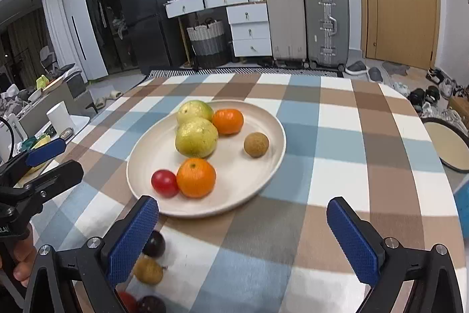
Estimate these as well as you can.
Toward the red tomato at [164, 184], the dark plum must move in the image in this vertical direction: up.
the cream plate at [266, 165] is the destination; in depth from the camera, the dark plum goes farther
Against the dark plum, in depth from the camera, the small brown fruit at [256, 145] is farther.
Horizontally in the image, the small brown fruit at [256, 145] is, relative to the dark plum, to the right.
